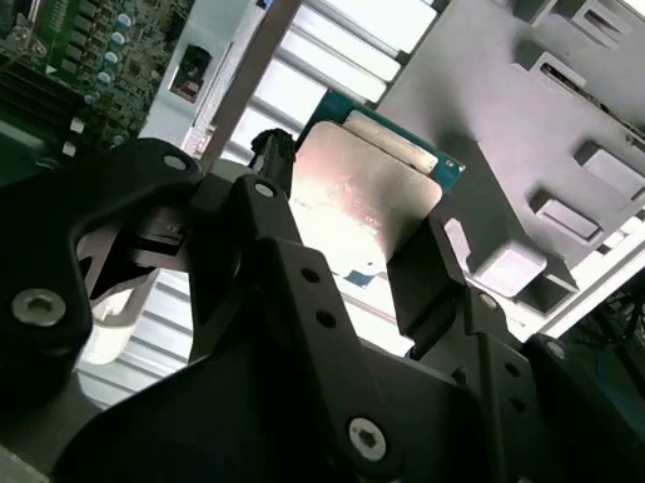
Comparing the spot at pixel [411, 155] with the spot at pixel [160, 473], the object at greater depth is the spot at pixel [411, 155].
The distance between the lens and the spot at pixel [490, 426] is 80 millimetres.
Seen from the camera, the spot at pixel [438, 433] lies at a depth of 80 millimetres.
From the camera's viewpoint, the closer of the spot at pixel [338, 431] and the spot at pixel [31, 43] is the spot at pixel [338, 431].
A string stretched from the spot at pixel [438, 433] to the spot at pixel [467, 353] would measure 26 millimetres.
Measured from the camera, the spot at pixel [467, 353] is 103 millimetres away.
